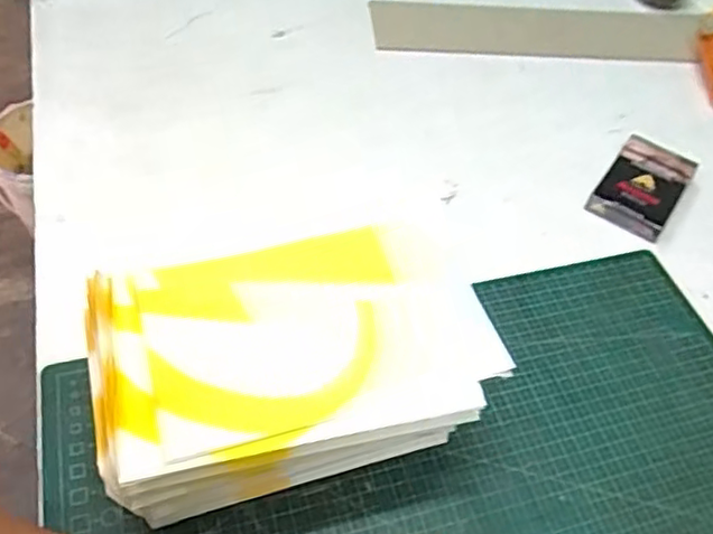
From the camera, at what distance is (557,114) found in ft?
2.115

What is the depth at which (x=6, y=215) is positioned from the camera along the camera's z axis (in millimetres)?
1453

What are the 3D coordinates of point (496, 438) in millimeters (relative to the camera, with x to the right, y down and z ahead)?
(88, 108, 436)

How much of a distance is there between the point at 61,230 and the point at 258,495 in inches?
10.86

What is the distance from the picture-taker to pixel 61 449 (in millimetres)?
410

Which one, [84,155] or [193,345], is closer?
[193,345]

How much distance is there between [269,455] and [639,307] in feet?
1.035

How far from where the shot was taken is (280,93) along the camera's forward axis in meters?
0.643

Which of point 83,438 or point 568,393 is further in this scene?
point 568,393

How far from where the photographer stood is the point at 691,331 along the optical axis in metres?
0.502

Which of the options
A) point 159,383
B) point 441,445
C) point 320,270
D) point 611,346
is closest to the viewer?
point 159,383

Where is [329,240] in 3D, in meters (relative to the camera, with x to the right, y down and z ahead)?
(-0.016, -0.016, 0.402)

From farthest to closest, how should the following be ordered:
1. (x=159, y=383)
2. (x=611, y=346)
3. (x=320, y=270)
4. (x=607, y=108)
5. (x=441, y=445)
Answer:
1. (x=607, y=108)
2. (x=611, y=346)
3. (x=441, y=445)
4. (x=320, y=270)
5. (x=159, y=383)

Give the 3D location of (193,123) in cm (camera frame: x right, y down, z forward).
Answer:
(-14.3, -12.6, 60.5)

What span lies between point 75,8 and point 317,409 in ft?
1.970

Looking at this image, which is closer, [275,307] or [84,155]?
[275,307]

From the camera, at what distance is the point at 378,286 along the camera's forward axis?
381 mm

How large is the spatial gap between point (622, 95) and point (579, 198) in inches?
6.46

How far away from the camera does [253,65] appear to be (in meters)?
0.662

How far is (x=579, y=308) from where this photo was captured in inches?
19.88

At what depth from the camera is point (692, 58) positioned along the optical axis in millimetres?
712

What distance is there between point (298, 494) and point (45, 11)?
23.60 inches
